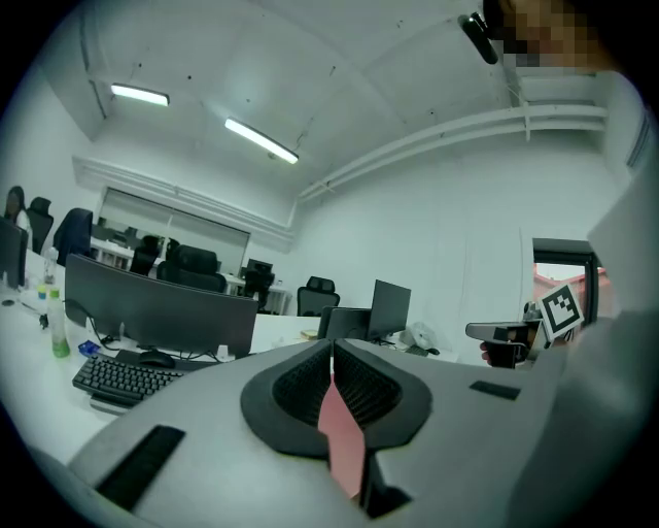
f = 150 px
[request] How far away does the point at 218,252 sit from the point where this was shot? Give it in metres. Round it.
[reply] Seen from the camera, the point at 218,252 lies at a depth of 2.9 meters.
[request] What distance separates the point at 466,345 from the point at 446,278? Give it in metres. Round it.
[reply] As the crow flies, the point at 466,345 to the point at 446,278 is 0.6 meters.
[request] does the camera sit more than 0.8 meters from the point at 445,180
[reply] yes
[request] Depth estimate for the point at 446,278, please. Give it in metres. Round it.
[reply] The depth of the point at 446,278 is 1.3 meters.
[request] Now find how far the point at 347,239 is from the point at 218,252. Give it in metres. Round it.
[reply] From the point at 218,252 to the point at 347,239 it is 2.7 meters.
